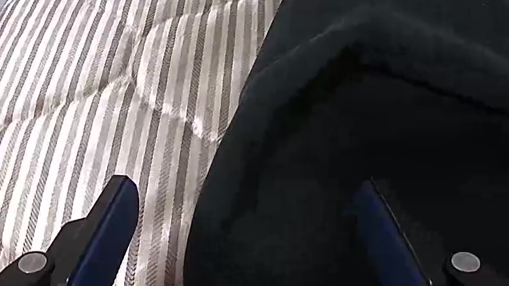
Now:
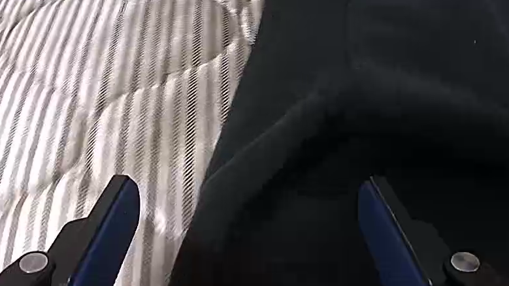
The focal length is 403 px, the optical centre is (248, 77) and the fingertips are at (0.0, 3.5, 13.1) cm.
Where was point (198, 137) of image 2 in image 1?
[236, 57]
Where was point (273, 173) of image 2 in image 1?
[298, 91]
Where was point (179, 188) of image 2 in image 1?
[217, 98]
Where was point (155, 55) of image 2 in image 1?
out of view
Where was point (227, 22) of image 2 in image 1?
out of view
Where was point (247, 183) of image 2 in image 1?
[275, 100]
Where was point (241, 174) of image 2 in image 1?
[270, 94]
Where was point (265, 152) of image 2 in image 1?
[292, 75]
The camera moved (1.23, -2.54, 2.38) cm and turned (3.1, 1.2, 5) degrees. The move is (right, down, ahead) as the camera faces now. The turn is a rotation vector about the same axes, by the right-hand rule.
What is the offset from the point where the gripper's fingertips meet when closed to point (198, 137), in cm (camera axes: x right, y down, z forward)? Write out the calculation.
In image 1: (236, 57)
Lens distortion: small
Corrected for the turn = (236, 57) rotated by (-3.1, -1.2, -5) degrees = (227, 80)
Shift in y = 80 - 137 = -57 px
Pixels from centre = 80 - 77 = 3 px
Depth = (focal length * move down - pixels from centre * move ahead) / shift = (403 * (-2.54) - 3 * 2.38) / (-57) = (-1023.62 - 7.14) / (-57) = -1030.76 / (-57) = 18.1 cm
Right of the camera = (x - centre x) * depth / focal length = (198 - 248) * 18.1 / 403 = -2.2 cm
Down from the camera = (y - centre y) * depth / focal length = (137 - 77) * 18.1 / 403 = 2.7 cm
From the fingertips = (right, down, depth) - fingertips = (-2.2, 2.7, 18.1) - (0.0, 3.5, 13.1) = (-2.2, -0.8, 5.0) cm
Is that point where the fingertips would close? no
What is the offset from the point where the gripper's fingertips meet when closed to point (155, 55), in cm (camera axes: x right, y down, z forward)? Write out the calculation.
In image 1: out of view, so can't triangulate
Estimated depth ~ 21.1 cm
Right of the camera = (x - centre x) * depth / focal length = (155 - 248) * 21.1 / 403 = -4.9 cm
Down from the camera = (y - centre y) * depth / focal length = (55 - 77) * 21.1 / 403 = -1.2 cm
From the fingertips = (right, down, depth) - fingertips = (-4.9, -1.2, 21.1) - (0.0, 3.5, 13.1) = (-4.9, -4.7, 8.0) cm
Is that point where the fingertips would close? no
